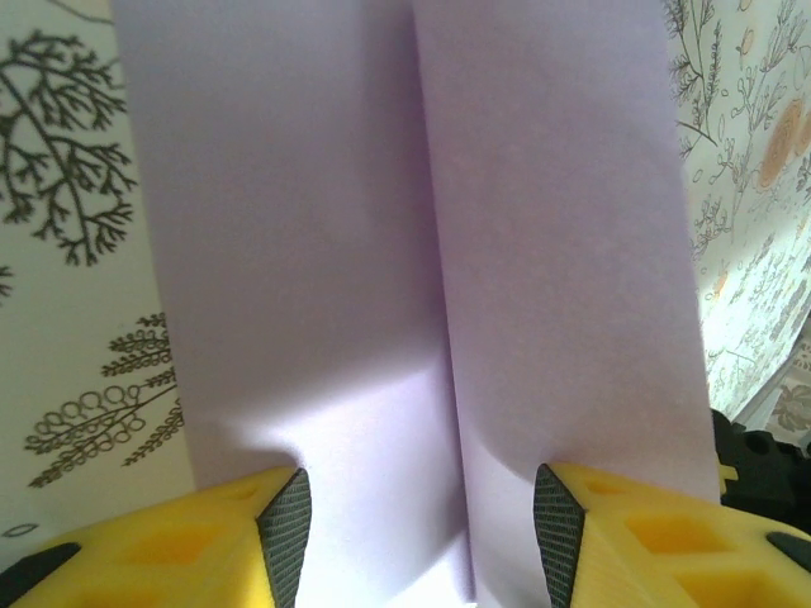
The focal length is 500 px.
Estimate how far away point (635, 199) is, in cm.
7.6
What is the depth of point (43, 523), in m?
0.064
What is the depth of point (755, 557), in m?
0.058
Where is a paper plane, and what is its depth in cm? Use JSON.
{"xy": [380, 253], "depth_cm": 8.5}
